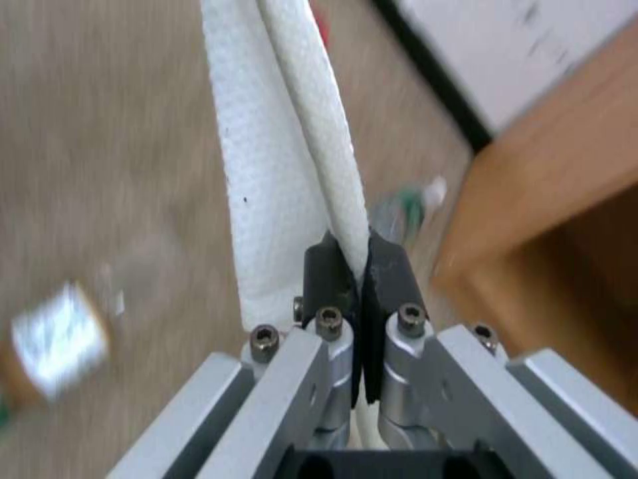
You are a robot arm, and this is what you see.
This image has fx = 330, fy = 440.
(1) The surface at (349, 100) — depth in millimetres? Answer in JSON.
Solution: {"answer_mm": 562}
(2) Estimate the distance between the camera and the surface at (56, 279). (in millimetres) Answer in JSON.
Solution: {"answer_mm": 300}
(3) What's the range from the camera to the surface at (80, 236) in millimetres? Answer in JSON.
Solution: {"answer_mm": 318}
